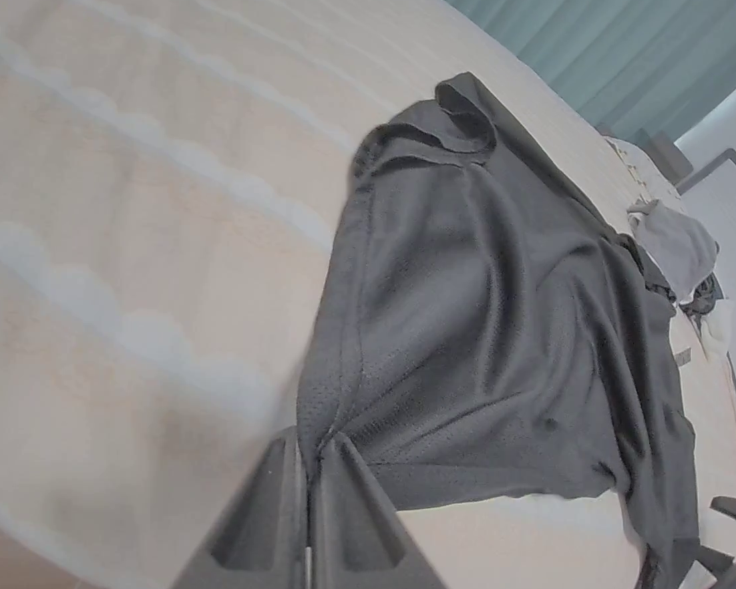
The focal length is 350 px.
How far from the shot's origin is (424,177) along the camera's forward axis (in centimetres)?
20.0

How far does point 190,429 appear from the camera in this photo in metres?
0.09

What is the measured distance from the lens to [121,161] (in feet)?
0.36

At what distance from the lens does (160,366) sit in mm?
96

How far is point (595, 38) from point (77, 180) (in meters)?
1.89

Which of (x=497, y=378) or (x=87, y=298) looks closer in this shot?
(x=87, y=298)

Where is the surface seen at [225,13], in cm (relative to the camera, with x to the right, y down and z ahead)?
(-9.8, -20.7, 19.1)

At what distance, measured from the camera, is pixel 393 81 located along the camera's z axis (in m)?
0.27

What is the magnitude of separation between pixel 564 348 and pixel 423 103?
0.658 ft

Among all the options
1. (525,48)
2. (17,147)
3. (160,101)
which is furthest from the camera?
(525,48)

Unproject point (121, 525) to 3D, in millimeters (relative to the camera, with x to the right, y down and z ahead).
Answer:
(-67, 69, 74)

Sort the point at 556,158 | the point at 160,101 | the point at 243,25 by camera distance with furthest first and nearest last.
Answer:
1. the point at 556,158
2. the point at 243,25
3. the point at 160,101

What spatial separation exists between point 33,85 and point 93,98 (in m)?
0.03

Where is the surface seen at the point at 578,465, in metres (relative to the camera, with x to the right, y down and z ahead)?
(0.121, 0.097, 0.177)

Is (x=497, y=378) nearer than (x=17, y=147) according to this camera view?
No

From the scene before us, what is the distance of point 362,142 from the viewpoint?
7.30 inches

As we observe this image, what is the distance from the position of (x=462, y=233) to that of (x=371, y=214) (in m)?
0.06

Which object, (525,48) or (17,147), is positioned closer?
(17,147)

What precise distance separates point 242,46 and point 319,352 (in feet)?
0.67

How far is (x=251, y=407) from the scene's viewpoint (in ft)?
0.35

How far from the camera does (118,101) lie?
11.7 cm

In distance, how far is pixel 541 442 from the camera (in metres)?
0.17

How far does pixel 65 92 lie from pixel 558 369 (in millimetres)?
293
